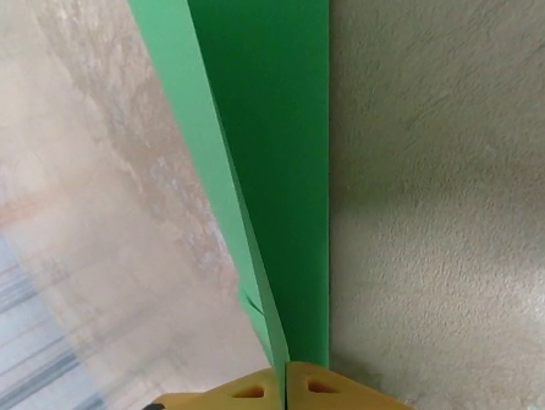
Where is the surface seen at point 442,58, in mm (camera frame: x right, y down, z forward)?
(32, -27, 89)

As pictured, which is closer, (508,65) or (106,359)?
(508,65)

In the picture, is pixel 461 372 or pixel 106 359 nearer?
pixel 461 372

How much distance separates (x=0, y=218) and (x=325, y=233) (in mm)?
557

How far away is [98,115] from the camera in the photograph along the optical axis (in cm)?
22.0

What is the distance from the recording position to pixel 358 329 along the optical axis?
5.76 inches

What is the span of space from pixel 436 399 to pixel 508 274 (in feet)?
0.17

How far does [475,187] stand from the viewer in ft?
0.31

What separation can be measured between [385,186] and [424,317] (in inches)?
1.45

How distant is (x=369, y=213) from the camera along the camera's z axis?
0.12 m

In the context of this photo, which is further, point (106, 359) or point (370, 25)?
point (106, 359)

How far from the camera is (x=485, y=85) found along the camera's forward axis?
3.36 inches

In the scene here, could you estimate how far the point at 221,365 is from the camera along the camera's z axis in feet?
0.81

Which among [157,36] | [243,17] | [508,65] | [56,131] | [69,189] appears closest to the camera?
[508,65]

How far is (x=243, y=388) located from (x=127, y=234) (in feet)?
0.65

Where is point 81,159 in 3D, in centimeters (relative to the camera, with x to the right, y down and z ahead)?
(-10.4, -2.4, 26.3)

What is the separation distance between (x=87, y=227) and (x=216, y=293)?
144 millimetres

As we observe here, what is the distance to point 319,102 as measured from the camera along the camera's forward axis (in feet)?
0.37

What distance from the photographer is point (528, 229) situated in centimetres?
9.1

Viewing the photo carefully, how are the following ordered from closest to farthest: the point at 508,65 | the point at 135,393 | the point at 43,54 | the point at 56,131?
1. the point at 508,65
2. the point at 43,54
3. the point at 56,131
4. the point at 135,393

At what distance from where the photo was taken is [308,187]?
12.6cm

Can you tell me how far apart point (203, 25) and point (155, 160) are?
80 millimetres

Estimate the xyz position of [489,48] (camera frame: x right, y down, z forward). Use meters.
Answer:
(0.037, -0.027, 0.082)
